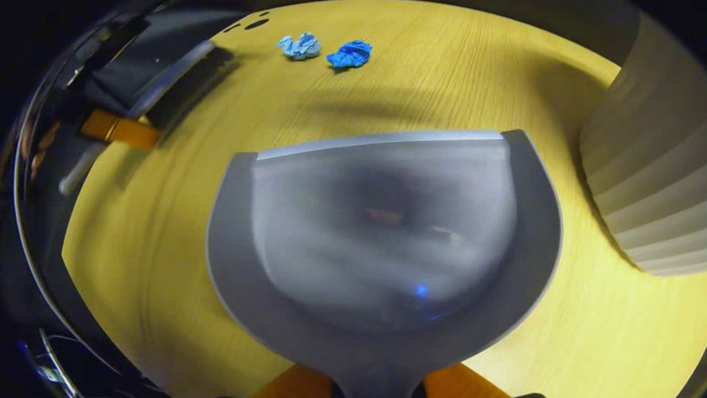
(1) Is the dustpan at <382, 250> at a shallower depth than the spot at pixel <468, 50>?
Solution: yes
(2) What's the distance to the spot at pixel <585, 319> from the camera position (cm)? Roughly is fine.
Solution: 10 cm
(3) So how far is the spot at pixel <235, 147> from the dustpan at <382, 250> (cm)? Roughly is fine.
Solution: 17 cm
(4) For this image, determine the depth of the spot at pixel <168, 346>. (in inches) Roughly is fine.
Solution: 6 in
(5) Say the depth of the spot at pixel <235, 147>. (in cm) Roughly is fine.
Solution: 22 cm
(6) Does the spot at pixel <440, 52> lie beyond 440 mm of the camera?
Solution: no
